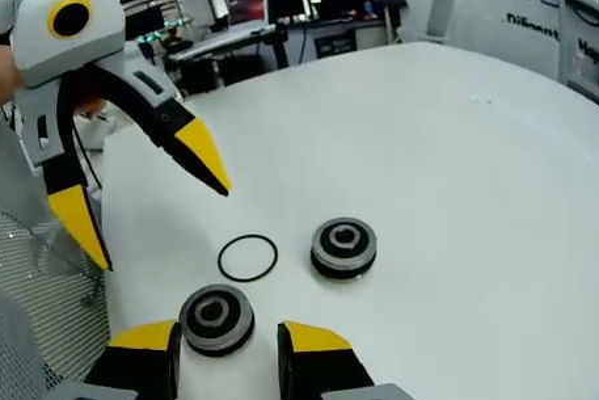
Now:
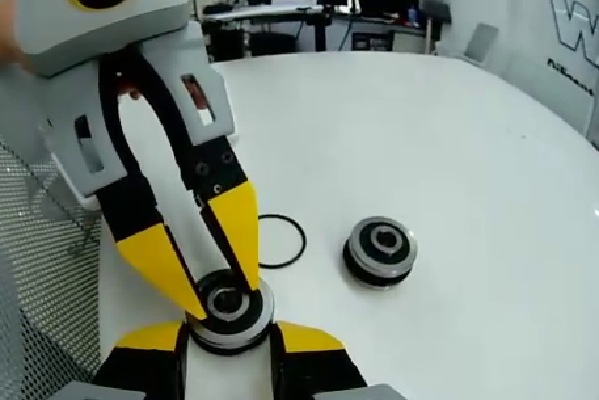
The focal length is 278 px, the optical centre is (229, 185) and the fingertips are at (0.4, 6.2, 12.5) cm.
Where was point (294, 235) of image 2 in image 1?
[266, 249]
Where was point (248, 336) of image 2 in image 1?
[232, 338]
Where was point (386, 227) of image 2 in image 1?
[343, 226]
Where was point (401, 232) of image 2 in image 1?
[359, 227]
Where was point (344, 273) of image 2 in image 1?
[313, 273]
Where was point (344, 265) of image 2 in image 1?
[312, 266]
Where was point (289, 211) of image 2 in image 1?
[259, 229]
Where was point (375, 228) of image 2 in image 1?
[333, 230]
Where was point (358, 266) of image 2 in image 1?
[323, 266]
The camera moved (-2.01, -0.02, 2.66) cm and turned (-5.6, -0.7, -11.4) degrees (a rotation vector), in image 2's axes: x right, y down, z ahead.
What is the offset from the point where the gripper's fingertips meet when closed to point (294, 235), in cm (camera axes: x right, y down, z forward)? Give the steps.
Match in image 1: (266, 249)
Lens distortion: small
Without the rotation = (266, 249) rotated by (5.6, 0.7, 11.4) degrees = (258, 227)
Shift in x = 258 − 294 = -36 px
Pixels from centre = 258 − 229 = 29 px
Depth = (focal length × move right − pixels from centre × move ahead) ÷ shift = (278 × (-2.01) − 29 × 2.66) ÷ (-36) = (-558.78 − 77.14) ÷ (-36) = -635.92 ÷ (-36) = 17.7 cm
Right of the camera = (x − centre x) × depth ÷ focal length = (294 − 229) × 17.7 ÷ 278 = 4.1 cm
Down from the camera = (y − centre y) × depth ÷ focal length = (235 − 185) × 17.7 ÷ 278 = 3.2 cm
From the fingertips = (right, down, depth) − fingertips = (4.1, 3.2, 17.7) − (0.4, 6.2, 12.5) = (3.7, -3.0, 5.2) cm
Would the fingertips close on that exact spot? no
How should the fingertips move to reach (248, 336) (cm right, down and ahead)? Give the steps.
Match in image 1: (232, 338)
Lens distortion: too large to triangulate
Depth by eye ≈ 10.6 cm
Right of the camera ≈ 0.8 cm
Down from the camera ≈ 6.4 cm
From the fingertips = (right, down, depth) − fingertips = (0.8, 6.4, 10.6) − (0.4, 6.2, 12.5) = (0.4, 0.2, -1.9) cm
Would the fingertips close on that exact spot? yes
